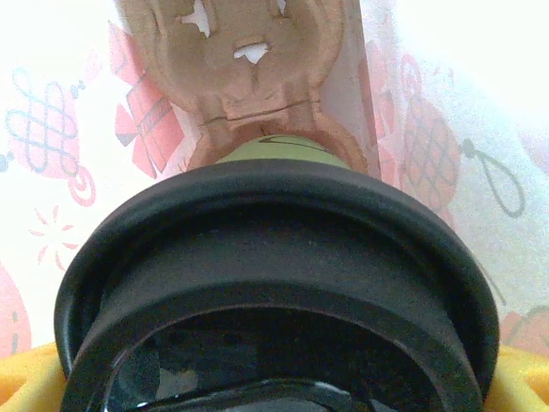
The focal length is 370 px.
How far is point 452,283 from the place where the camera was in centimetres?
7.5

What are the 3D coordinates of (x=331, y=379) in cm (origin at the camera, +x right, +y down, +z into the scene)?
(1.1, 3.4, 7.1)

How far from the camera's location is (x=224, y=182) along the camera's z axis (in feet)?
0.21

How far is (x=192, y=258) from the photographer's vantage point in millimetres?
63

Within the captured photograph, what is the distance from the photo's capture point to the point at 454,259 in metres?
0.07

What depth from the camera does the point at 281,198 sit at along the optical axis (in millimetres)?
69

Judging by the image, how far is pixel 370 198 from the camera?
0.225ft

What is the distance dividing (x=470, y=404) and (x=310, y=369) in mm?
27

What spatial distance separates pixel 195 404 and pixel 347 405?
30 mm

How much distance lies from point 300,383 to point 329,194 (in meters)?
0.04

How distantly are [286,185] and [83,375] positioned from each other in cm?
4.9

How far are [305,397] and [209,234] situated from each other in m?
0.04

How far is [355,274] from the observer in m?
0.06

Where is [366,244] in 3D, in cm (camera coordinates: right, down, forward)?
(1.7, 0.7, 6.9)

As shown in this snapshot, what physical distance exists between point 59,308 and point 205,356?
31 mm

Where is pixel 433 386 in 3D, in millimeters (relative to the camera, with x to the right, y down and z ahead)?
(28, 31, 63)

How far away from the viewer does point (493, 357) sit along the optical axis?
76 millimetres

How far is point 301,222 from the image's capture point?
0.226 ft
